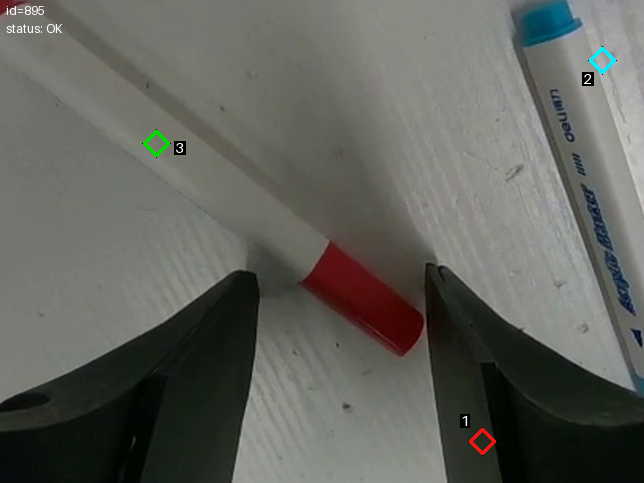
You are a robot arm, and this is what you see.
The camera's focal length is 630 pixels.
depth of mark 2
roughly 131 mm

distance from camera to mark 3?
roughly 145 mm

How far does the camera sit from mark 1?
roughly 81 mm

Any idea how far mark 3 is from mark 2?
roughly 102 mm

